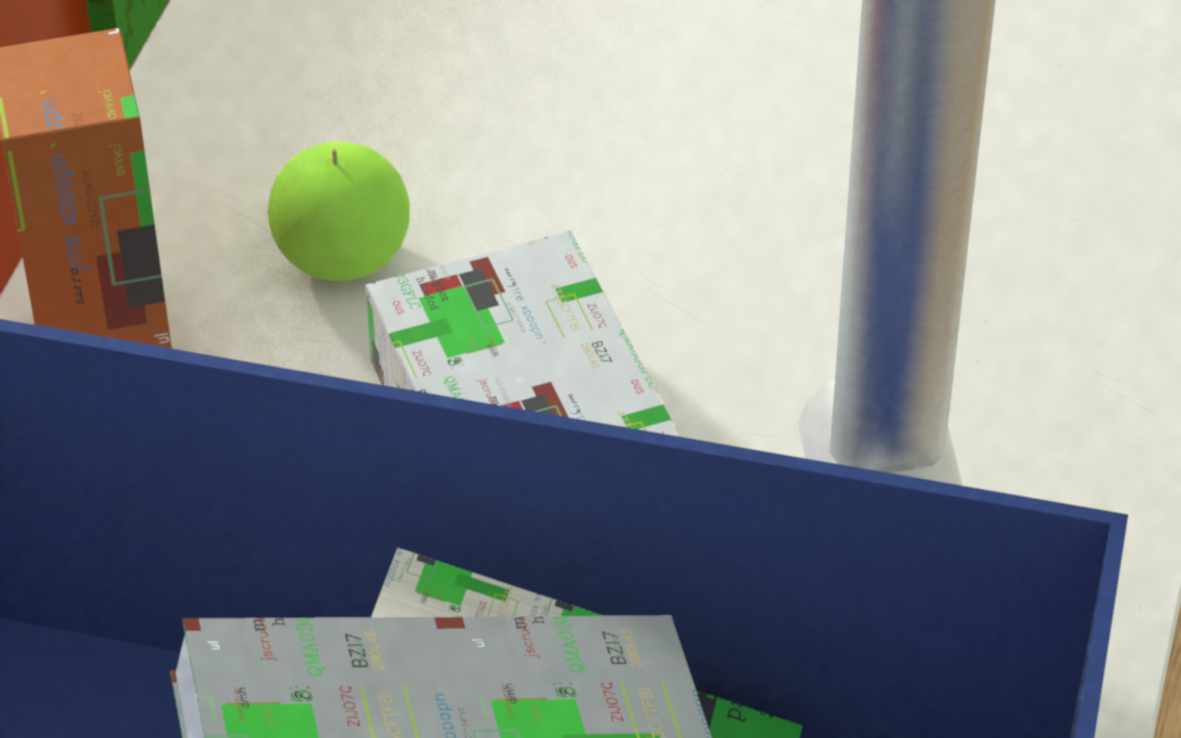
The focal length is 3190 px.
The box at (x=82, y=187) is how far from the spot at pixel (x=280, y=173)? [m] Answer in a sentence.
I'd say 0.17 meters.
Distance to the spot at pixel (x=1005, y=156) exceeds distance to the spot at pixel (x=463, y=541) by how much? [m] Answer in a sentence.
I'd say 0.37 meters.
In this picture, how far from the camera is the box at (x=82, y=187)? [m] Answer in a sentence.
The camera is 1.60 meters from the box at (x=82, y=187).
